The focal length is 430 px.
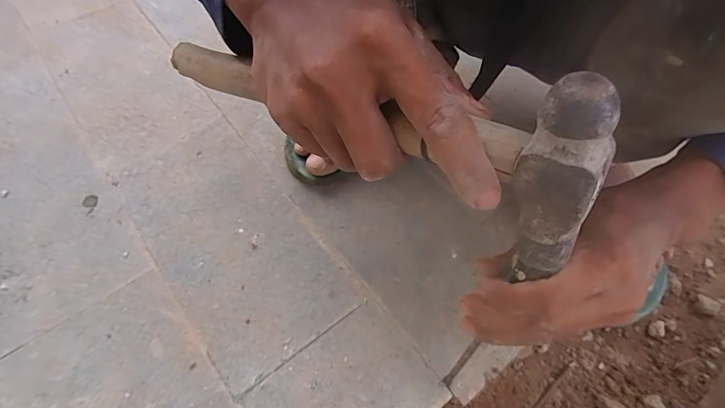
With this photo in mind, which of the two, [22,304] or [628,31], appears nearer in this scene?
[628,31]

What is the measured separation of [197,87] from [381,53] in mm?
466

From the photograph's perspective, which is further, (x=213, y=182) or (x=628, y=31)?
(x=213, y=182)

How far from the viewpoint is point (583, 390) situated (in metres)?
0.398

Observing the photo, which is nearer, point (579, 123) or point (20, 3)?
point (579, 123)

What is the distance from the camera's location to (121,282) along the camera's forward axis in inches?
16.69

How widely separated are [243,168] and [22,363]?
10.83 inches

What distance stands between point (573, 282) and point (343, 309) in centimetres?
24.4

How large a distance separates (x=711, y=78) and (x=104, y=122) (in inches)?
23.39

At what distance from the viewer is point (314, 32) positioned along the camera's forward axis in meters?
0.189

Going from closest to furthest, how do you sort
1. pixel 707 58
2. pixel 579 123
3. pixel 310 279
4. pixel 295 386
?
pixel 579 123, pixel 707 58, pixel 295 386, pixel 310 279

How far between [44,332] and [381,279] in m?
0.318

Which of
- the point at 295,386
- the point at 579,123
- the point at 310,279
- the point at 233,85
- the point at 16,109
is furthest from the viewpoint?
the point at 16,109

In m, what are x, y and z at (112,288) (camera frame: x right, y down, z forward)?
(-0.246, 0.083, 0.420)

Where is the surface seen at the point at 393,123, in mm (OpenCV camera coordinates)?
(14, -37, 198)

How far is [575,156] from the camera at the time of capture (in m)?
0.152

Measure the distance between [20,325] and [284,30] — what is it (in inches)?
15.51

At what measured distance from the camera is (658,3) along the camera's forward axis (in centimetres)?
18.7

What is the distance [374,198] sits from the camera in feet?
1.587

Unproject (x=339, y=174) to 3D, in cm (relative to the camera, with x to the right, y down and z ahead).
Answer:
(-2.7, -3.4, 49.4)

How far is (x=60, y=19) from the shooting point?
2.088ft

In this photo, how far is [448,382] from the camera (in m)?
0.370

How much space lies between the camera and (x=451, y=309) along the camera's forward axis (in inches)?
16.56
